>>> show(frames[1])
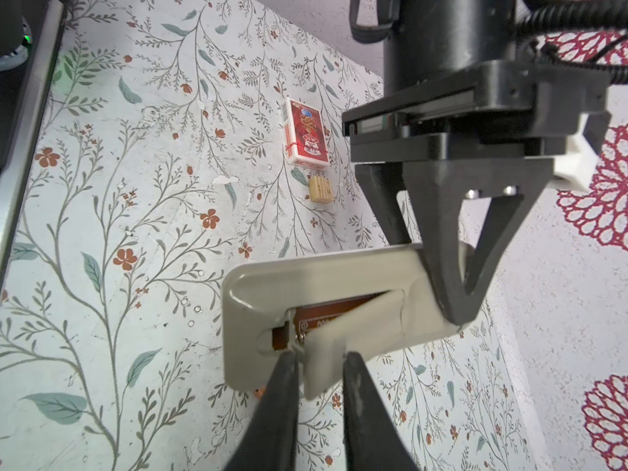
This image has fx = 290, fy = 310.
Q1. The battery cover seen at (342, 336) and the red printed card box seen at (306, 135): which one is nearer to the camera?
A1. the battery cover

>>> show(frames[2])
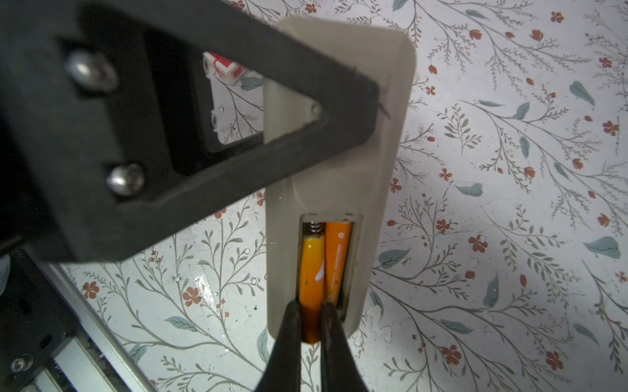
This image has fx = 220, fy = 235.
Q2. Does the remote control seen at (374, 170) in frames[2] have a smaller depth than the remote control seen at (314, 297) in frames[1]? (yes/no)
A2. yes

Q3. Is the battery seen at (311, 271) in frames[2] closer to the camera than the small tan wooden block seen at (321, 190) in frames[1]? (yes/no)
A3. yes

